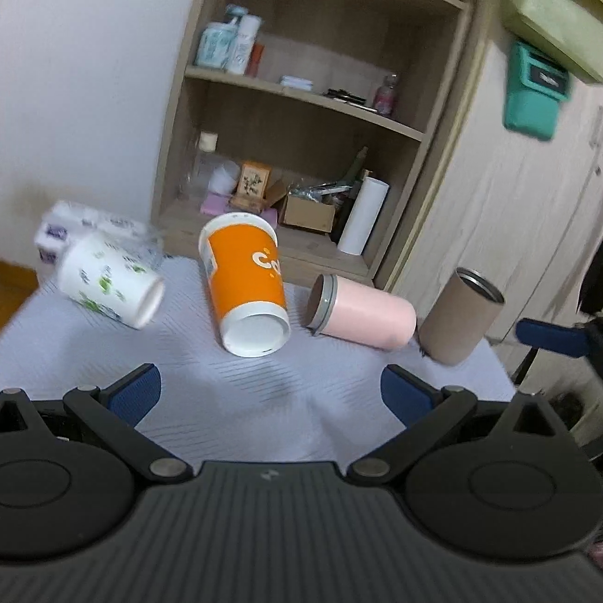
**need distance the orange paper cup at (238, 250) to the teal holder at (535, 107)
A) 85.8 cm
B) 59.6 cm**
B

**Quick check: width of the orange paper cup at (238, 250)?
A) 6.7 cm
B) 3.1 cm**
A

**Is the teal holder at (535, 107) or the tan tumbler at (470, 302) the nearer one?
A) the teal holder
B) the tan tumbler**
B

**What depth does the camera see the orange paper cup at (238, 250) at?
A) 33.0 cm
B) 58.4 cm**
A

